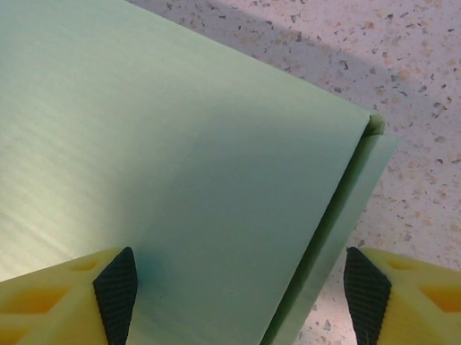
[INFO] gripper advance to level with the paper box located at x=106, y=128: 0.03 meters
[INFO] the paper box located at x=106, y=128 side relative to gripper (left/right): Left
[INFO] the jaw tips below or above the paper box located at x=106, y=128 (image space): Below
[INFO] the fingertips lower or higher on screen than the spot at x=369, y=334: Higher
